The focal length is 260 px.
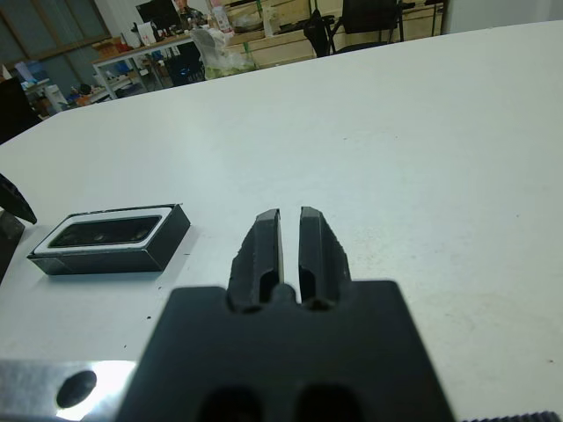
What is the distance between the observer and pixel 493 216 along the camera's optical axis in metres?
0.160

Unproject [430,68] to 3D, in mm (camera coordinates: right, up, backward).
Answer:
(201, 227, -373)

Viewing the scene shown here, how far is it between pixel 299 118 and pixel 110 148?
0.960 feet

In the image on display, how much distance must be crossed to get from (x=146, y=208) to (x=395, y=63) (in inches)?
17.10

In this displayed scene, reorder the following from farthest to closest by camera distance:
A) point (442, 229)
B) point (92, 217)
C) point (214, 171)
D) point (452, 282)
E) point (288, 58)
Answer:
point (288, 58), point (214, 171), point (92, 217), point (442, 229), point (452, 282)

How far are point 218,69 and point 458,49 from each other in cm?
209.0

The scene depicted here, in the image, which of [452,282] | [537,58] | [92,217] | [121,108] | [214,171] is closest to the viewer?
[452,282]

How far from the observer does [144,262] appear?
0.579ft

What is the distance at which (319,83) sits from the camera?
42.3 centimetres

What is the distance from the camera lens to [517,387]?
3.87 inches

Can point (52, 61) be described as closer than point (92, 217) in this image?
No

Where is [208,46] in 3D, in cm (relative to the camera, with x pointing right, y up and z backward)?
(-63.7, 139.8, -202.0)

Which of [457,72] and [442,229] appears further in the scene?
[457,72]

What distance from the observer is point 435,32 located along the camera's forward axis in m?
1.943

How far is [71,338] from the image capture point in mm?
154

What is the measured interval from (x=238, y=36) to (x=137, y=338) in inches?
98.37

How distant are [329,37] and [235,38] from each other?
76.4 centimetres

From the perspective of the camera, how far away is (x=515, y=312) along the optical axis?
4.66 inches

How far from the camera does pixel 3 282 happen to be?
8.09 inches

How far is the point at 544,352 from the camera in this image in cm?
10.4

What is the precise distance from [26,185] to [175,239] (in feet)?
1.087

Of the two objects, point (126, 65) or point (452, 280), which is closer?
point (452, 280)

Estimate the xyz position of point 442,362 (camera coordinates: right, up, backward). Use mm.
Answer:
(64, -58, -110)
